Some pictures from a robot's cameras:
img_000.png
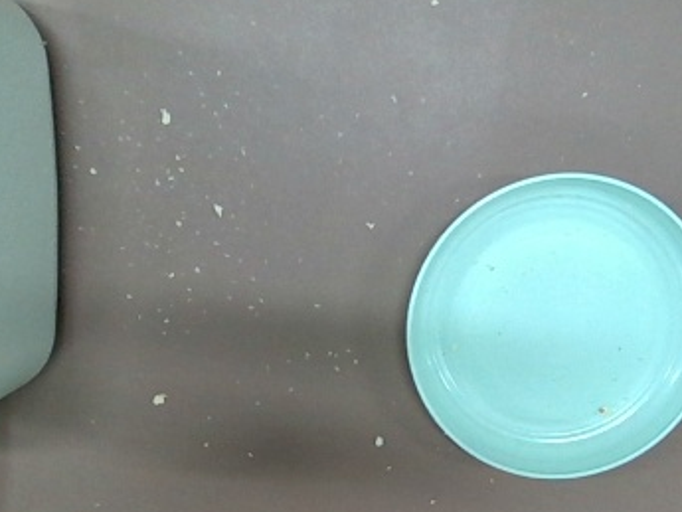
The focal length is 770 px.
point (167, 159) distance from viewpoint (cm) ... 50.1
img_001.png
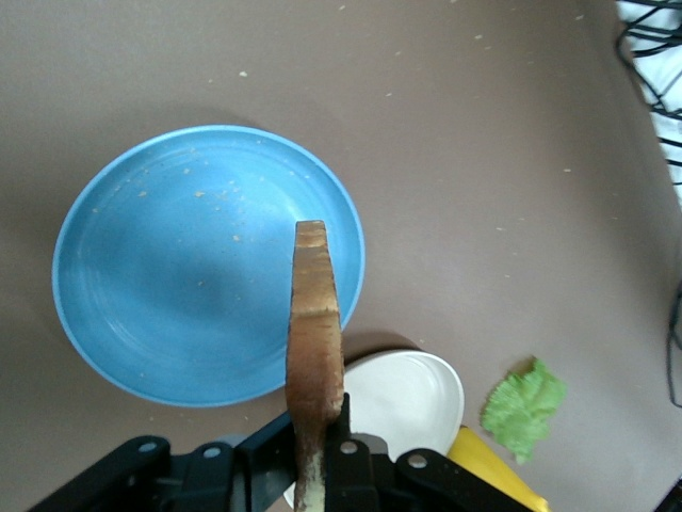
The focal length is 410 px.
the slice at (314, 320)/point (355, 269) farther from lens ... point (355, 269)
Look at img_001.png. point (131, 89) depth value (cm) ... 23.8
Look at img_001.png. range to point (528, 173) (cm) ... 40.2
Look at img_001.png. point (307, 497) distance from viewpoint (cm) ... 12.6
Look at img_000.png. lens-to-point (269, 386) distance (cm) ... 51.6
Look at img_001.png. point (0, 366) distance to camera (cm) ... 25.9
